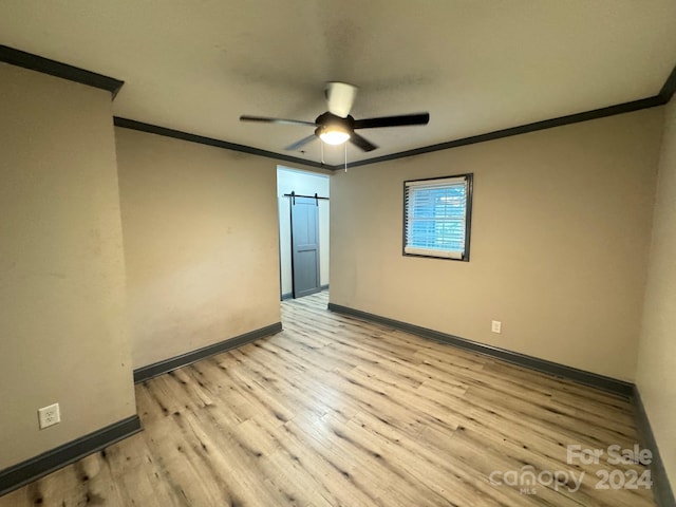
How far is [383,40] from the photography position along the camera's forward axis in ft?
4.50

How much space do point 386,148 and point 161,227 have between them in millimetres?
2592

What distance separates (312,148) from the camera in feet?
10.5

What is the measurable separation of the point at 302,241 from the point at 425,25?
14.2 ft

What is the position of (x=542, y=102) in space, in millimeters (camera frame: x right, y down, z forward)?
(1569, -1156, 2070)

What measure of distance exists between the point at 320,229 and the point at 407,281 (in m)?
2.67

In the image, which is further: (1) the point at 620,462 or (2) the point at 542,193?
(2) the point at 542,193

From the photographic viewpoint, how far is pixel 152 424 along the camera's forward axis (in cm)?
198

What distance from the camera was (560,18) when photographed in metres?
1.22

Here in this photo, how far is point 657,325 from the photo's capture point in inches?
69.4

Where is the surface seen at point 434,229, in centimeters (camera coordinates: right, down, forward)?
(118, -29, 328)

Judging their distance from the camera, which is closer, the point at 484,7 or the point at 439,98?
the point at 484,7

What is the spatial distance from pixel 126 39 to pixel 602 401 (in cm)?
401

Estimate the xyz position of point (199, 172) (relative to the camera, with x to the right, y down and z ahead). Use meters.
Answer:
(-1.45, -0.84, 2.81)

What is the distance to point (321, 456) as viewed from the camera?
1.69 metres

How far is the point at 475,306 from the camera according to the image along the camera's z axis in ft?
9.80

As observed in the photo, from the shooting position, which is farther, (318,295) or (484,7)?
(318,295)

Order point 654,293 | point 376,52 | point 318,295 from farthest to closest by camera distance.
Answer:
point 318,295 > point 654,293 > point 376,52

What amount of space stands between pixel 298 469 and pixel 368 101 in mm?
2510

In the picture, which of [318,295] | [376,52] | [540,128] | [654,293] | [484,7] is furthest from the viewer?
[318,295]

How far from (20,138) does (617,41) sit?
3165 millimetres

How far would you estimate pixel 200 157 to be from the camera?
2805 mm

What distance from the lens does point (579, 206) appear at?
2.33 m
